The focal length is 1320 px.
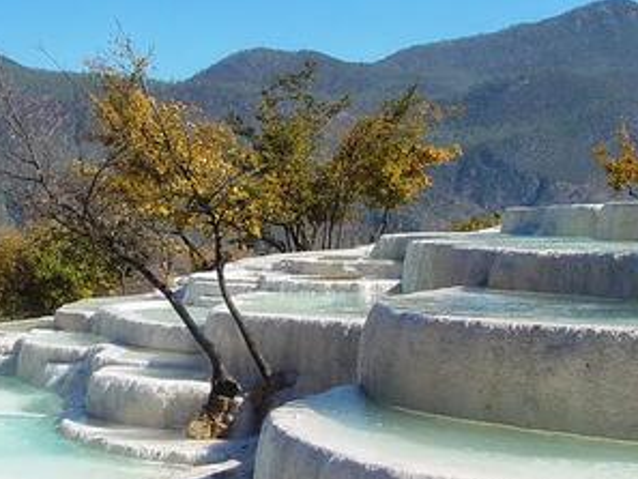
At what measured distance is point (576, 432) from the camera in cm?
712

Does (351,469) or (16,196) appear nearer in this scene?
(351,469)

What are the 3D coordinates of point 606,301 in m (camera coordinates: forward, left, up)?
(9.29, -1.99, -0.43)

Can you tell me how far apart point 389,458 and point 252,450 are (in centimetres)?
451

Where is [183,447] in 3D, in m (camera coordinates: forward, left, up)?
(11.04, 1.14, -1.75)

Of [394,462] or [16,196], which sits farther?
[16,196]

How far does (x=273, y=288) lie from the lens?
1677cm

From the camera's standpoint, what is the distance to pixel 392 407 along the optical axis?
7.99m

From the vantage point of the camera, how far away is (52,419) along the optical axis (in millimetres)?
13345

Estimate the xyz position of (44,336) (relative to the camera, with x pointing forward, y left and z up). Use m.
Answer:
(17.48, 3.69, -1.30)

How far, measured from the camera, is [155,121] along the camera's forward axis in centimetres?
1432

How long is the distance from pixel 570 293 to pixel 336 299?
5930mm

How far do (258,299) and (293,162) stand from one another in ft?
46.9

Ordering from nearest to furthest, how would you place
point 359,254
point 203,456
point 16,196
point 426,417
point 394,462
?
point 394,462, point 426,417, point 203,456, point 16,196, point 359,254

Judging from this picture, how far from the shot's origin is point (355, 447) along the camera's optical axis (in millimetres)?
6490

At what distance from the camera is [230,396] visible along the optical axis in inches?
467

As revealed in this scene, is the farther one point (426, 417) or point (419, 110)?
point (419, 110)

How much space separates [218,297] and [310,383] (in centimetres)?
569

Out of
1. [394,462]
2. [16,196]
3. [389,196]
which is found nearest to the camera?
[394,462]

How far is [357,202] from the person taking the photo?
3274 centimetres

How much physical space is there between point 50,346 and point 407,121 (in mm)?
15883

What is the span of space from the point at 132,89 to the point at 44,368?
140 inches

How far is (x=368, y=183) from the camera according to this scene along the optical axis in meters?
29.8
